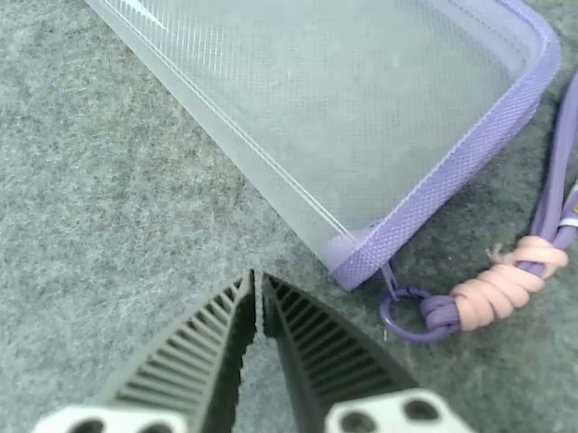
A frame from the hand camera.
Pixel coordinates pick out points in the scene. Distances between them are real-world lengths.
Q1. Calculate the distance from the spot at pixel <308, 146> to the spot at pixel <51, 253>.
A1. The distance is about 12.1 centimetres.

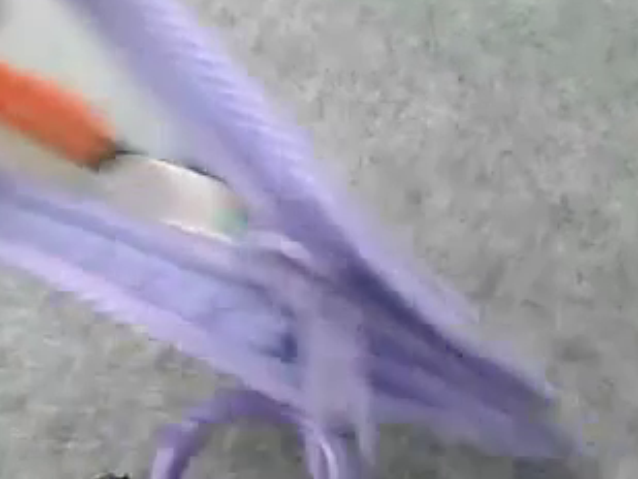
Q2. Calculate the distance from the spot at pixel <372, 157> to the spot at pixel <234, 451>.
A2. The distance is about 12.8 centimetres.

